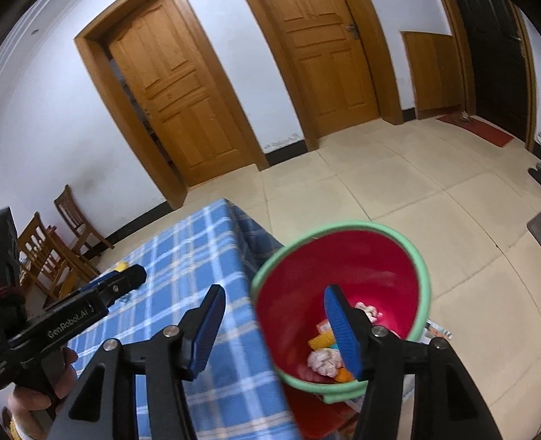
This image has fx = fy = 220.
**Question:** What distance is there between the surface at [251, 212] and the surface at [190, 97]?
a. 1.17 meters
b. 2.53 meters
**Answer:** a.

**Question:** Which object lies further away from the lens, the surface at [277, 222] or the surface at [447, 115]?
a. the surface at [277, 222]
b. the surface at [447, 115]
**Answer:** b.

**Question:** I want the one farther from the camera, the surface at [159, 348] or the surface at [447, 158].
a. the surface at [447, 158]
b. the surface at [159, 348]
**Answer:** a.

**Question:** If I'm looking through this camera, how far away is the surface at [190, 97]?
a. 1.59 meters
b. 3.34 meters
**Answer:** a.

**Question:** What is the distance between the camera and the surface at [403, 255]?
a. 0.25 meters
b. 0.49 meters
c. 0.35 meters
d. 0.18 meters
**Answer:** a.

